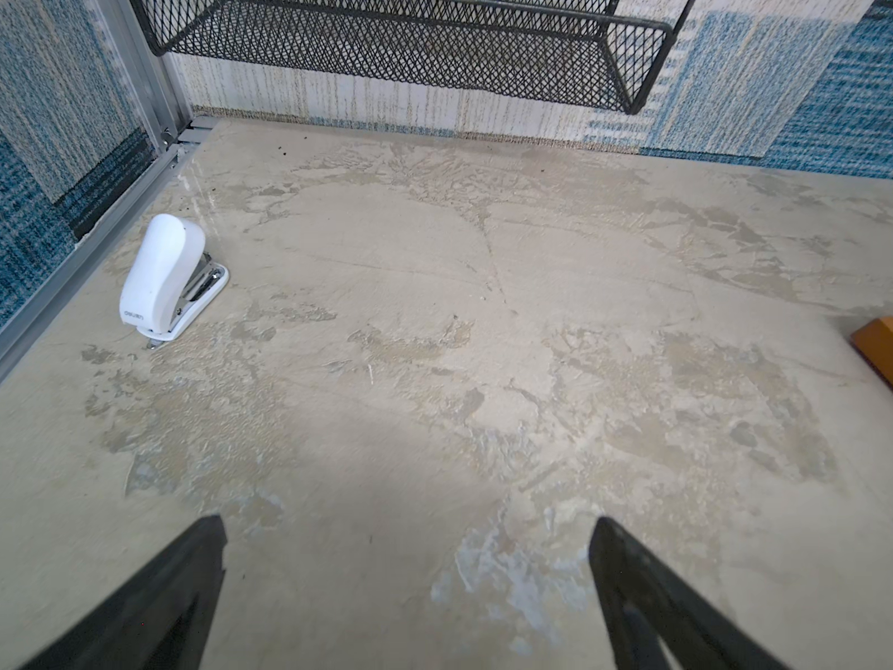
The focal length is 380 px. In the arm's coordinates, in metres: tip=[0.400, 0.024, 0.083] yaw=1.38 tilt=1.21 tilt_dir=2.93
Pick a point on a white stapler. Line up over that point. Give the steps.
White stapler: pixel (167, 277)
Where the gripper would land: (398, 590)
Gap right in the picture: about -0.122 m
Gap up in the picture: about 0.121 m
Picture right, in the arm's axes = (cos(yaw), sin(yaw)) = (cos(1.38), sin(1.38)) = (0.190, 0.982)
Picture up, in the arm's axes = (-sin(yaw), cos(yaw)) = (-0.982, 0.190)
Move = gap right * picture right + gap up * picture up = -0.122 * (0.190, 0.982) + 0.121 * (-0.982, 0.190) = (-0.142, -0.097) m
Goal = tip + move = (0.400, 0.024) + (-0.142, -0.097) = (0.258, -0.073) m
Distance to move = sqrt((-0.142)^2 + (-0.097)^2) = 0.172 m
Lined up before moving (within 0.02 m)? 0.172 >= 0.02, so no
